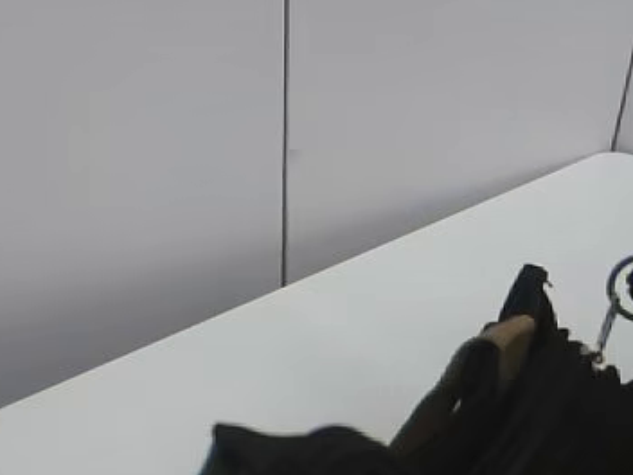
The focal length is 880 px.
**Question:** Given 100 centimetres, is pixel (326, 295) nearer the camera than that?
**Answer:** Yes.

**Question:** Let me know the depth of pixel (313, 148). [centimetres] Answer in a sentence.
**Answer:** Seen from the camera, pixel (313, 148) lies at a depth of 65.7 centimetres.

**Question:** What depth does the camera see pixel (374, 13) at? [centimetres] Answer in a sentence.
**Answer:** The estimated depth of pixel (374, 13) from the camera is 63.2 centimetres.

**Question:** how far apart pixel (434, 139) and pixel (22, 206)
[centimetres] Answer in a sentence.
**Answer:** A straight line from pixel (434, 139) to pixel (22, 206) would be 34.0 centimetres long.

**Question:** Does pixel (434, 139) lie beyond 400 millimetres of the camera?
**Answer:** Yes.

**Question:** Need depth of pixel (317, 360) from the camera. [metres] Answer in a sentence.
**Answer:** The range from the camera to pixel (317, 360) is 0.561 metres.

